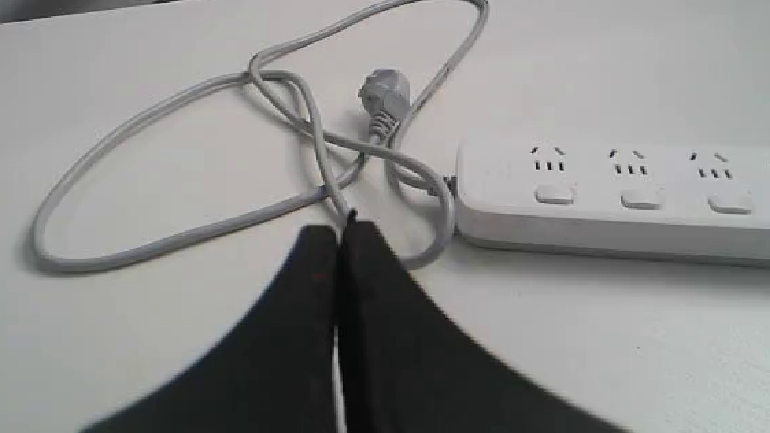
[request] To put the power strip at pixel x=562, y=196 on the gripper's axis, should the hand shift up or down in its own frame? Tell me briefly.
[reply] Move the gripper down.
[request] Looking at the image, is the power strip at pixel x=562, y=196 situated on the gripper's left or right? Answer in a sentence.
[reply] With the gripper as reference, the power strip at pixel x=562, y=196 sits to the right.
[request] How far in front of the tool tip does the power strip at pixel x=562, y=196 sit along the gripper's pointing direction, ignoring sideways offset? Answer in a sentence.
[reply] In the gripper's forward direction, the gap from the tips to the power strip at pixel x=562, y=196 measures 205 millimeters.
